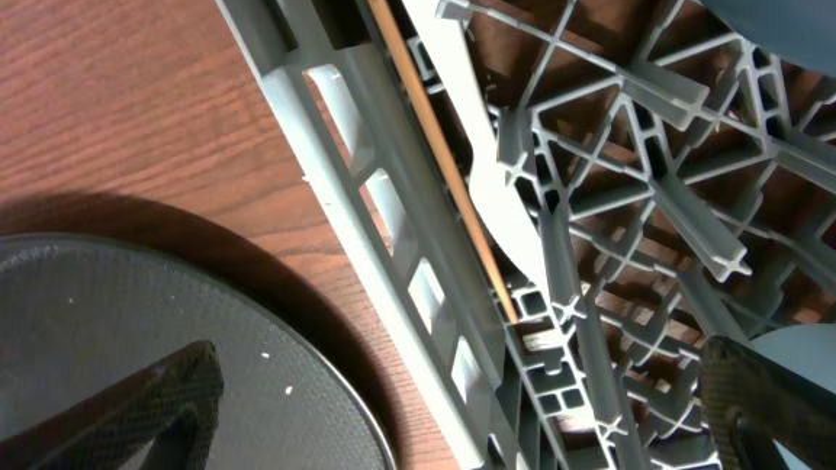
### If the hand keeps moving straight where it points, how far until the fingertips are level with the thin wooden stick?
13.5 centimetres.

### Please tell me if, in the camera image, the end effector must shift up or down to be aimed at the thin wooden stick.
Up, in the image.

### is the thin wooden stick left of the jaws
yes

